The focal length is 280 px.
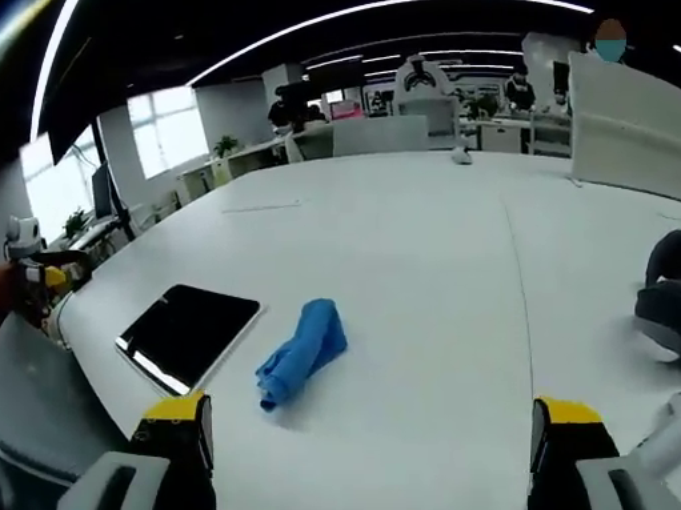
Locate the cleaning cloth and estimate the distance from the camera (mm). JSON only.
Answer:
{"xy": [301, 349], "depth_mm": 214}

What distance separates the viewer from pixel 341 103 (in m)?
2.803

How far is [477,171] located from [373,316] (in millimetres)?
634

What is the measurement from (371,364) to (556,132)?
2920mm

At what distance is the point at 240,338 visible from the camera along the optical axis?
28.1cm

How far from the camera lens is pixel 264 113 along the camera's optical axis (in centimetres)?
578.6

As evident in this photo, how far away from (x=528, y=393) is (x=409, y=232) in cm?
30.9

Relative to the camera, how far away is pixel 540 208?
0.435 metres

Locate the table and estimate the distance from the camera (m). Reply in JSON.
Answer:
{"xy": [449, 258], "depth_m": 0.343}

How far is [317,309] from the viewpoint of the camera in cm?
25.0

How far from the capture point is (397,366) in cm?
21.4

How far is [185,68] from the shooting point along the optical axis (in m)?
3.811

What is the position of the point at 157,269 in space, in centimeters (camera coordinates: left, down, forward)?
(40.4, 2.5, 52.3)

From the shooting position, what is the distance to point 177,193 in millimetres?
4503

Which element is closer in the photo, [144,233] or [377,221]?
[377,221]

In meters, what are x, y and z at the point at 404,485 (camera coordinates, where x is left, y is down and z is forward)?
(-0.037, 0.141, 0.125)

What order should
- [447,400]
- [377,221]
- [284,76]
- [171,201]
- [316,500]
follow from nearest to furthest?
[316,500] → [447,400] → [377,221] → [171,201] → [284,76]

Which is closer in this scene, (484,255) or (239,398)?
(239,398)

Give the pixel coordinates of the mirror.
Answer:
[189, 333]

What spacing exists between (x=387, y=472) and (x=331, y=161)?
47.98 inches
